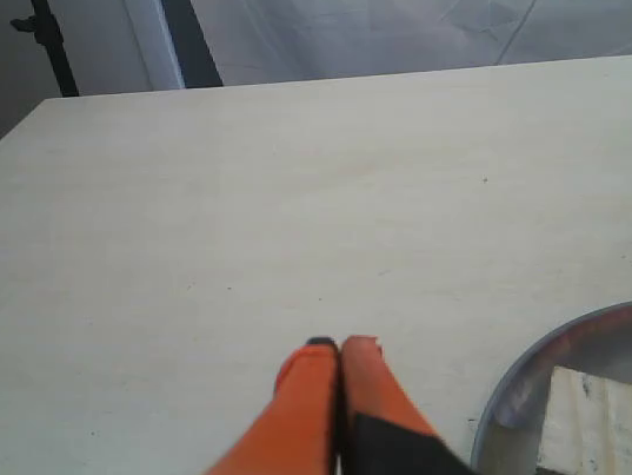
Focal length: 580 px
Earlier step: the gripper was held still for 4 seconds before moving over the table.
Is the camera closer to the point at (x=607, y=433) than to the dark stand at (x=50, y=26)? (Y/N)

Y

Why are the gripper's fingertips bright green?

They're orange, not green.

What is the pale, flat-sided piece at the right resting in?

It is in the round grey dish on the table.

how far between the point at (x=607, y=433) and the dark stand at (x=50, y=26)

79.2 centimetres

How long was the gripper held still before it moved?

4 seconds

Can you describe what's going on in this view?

An orange and black gripper reaches over a pale, mostly empty tabletop. A round grey dish holding a cream-coloured piece is partly visible at the lower right. Behind the table there is greyish sheeting and a black pole with a knob.

